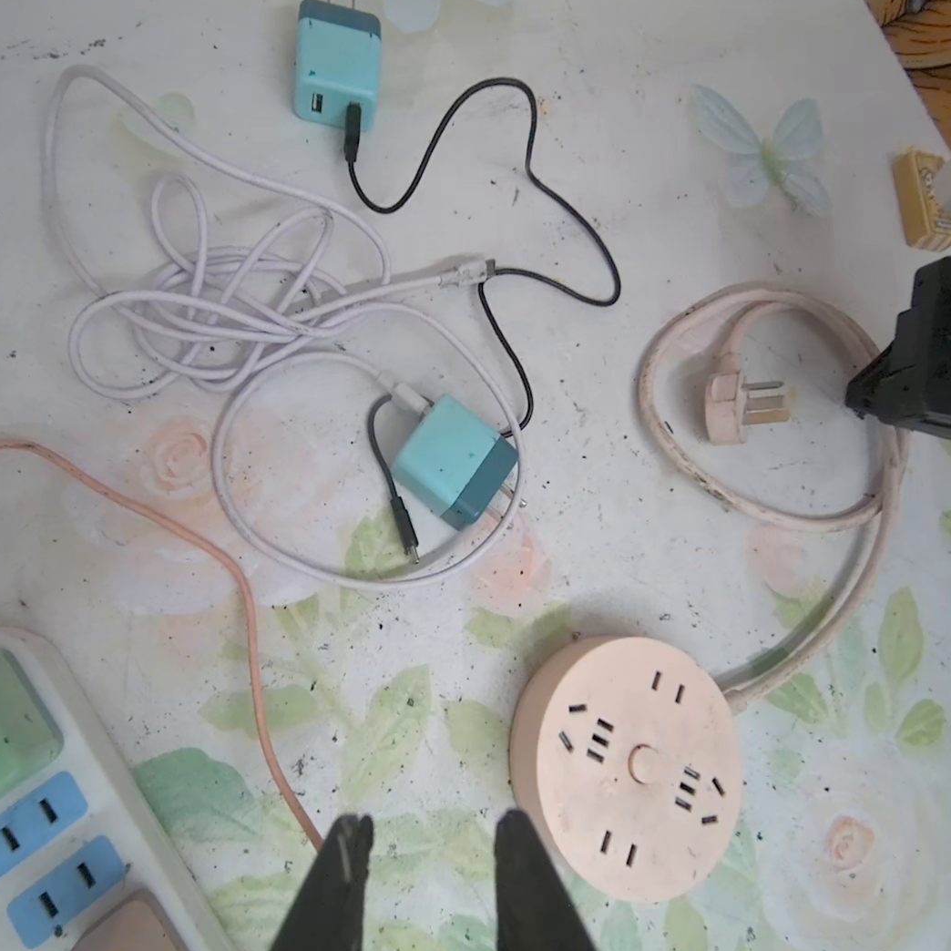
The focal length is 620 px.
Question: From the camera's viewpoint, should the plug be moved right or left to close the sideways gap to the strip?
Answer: Left

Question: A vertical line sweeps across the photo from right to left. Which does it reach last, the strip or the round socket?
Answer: The strip

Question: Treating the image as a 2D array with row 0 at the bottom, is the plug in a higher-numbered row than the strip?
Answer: Yes

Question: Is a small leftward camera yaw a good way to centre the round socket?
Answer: No

